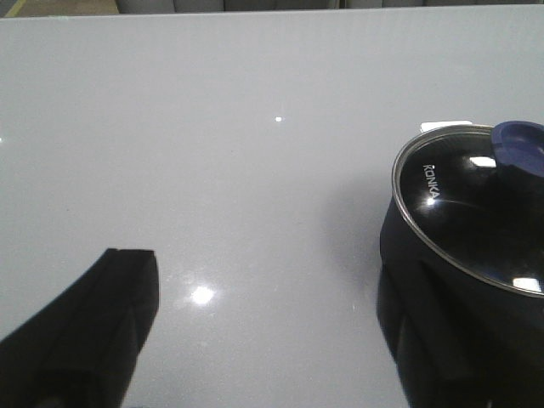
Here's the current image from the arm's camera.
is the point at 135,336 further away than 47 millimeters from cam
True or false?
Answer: true
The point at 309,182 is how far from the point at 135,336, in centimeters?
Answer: around 37.1 centimeters
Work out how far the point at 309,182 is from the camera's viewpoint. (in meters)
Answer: around 0.457 meters
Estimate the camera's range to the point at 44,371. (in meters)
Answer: around 0.073 meters
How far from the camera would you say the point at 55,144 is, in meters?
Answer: around 0.487 meters
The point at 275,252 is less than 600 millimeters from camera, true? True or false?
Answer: true
